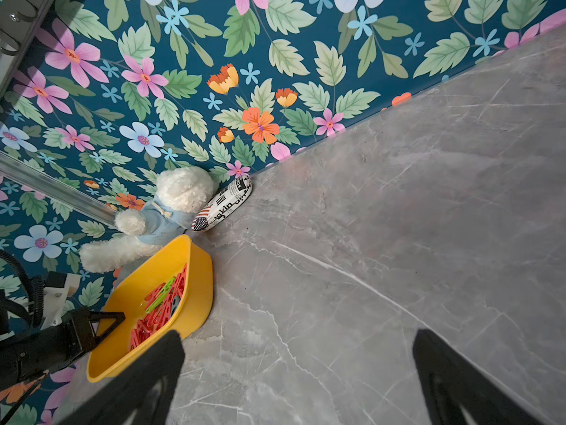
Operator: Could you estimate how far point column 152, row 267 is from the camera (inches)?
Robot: 19.2 inches
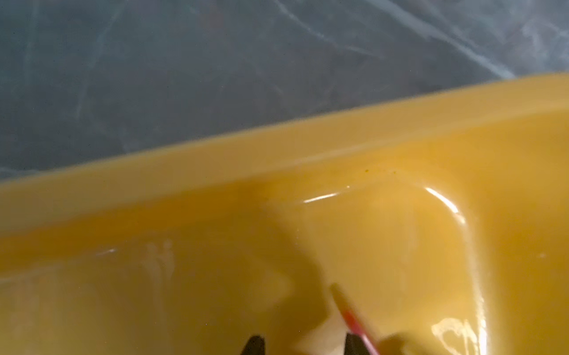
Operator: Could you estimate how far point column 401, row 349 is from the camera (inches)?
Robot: 4.2 inches
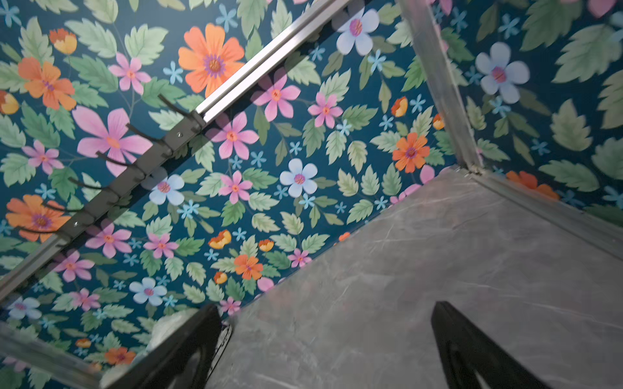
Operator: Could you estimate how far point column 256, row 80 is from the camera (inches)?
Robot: 15.6 inches
